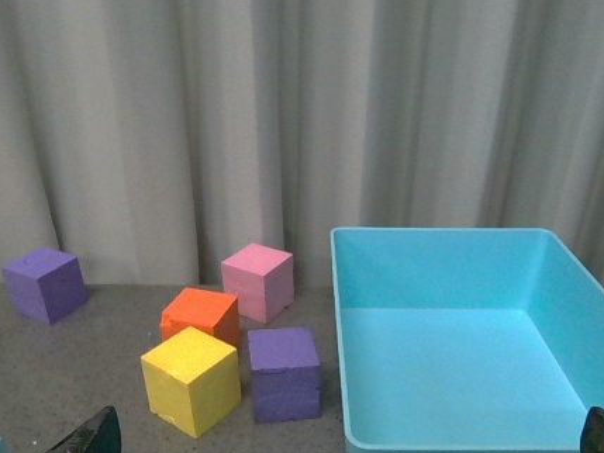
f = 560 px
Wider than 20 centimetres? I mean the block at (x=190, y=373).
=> No.
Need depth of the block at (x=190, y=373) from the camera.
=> 0.450 metres.
